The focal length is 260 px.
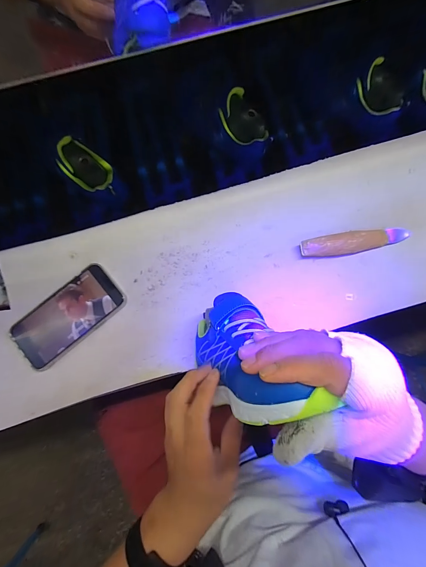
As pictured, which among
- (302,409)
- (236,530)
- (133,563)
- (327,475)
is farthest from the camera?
(327,475)

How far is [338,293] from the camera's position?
399mm

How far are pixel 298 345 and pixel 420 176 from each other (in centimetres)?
41.3

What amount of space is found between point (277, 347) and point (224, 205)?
0.912ft

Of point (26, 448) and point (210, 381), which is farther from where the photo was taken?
point (26, 448)

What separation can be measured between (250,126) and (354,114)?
196mm

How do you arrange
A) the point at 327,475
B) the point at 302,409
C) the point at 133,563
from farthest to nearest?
the point at 327,475
the point at 133,563
the point at 302,409

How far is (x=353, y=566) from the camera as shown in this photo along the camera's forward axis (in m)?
0.22

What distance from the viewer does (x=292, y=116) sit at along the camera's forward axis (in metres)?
0.52

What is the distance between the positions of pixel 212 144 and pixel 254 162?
0.09 m

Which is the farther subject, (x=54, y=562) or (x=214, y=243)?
(x=54, y=562)

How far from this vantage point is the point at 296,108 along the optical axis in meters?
0.52

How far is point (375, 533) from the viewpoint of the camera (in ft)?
0.80

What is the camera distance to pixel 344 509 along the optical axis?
0.28 metres

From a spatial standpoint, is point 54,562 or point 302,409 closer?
point 302,409

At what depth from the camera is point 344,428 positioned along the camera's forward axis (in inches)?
7.43

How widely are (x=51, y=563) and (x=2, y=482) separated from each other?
0.34 m

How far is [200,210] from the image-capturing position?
16.54 inches

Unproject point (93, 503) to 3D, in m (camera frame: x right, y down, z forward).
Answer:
(-0.456, 0.844, 1.012)

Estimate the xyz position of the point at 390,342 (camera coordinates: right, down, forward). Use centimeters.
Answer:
(69.8, 23.5, 104.0)

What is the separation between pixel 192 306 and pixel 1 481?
1260 millimetres

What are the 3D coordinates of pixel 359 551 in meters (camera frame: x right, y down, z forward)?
(0.128, 0.234, 0.230)

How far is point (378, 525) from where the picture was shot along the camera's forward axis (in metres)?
0.25
